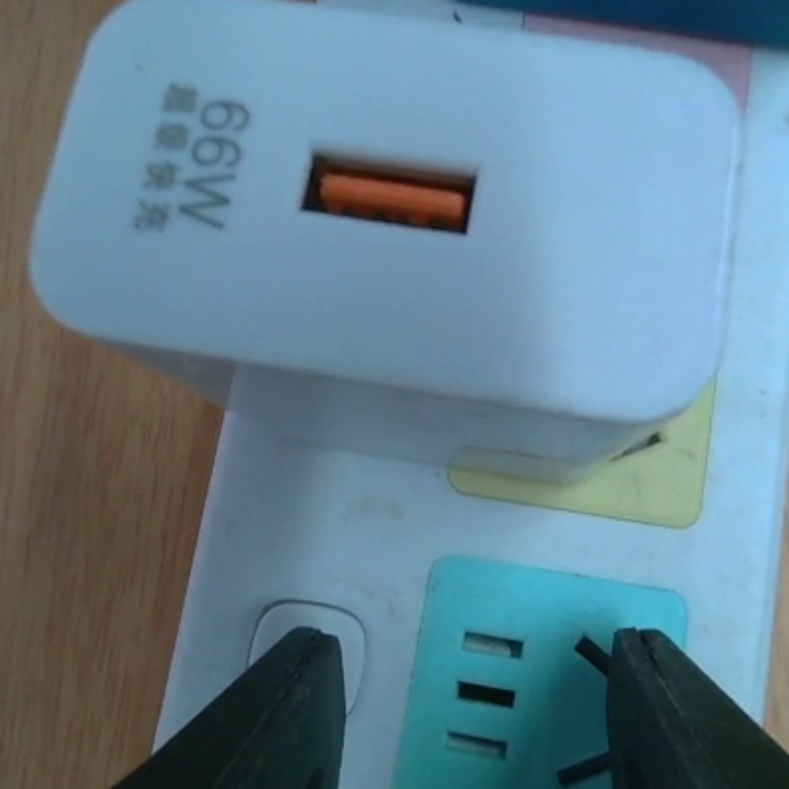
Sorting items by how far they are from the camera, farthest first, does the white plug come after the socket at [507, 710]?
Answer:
yes
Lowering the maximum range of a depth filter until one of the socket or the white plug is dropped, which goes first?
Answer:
the socket
